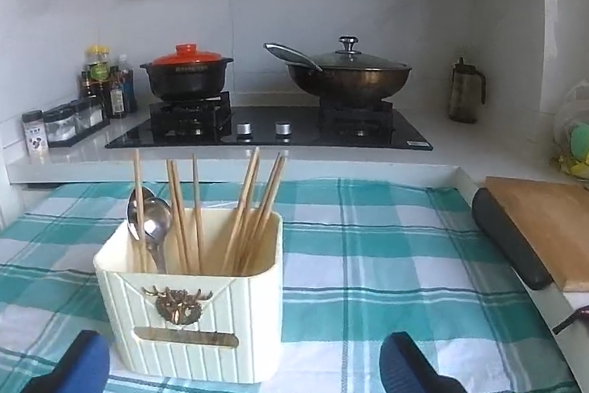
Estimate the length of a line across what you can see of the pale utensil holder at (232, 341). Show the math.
Real span ~ 15.4 cm
Edges: (102, 293), (281, 296)
Span in the image = sqrt((281 - 102)**2 + (296 - 293)**2) = 179 px
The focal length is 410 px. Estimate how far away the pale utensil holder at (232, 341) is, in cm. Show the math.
Distance from the camera = focal length * real span / span in the image = 410 * 15.4 / 179 = 35.3 cm
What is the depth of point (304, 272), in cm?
52.2
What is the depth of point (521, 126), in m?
0.786
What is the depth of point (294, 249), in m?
0.572
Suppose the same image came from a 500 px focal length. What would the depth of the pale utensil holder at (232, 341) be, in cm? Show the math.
Distance from the camera = focal length * real span / span in the image = 500 * 15.4 / 179 = 43.0 cm
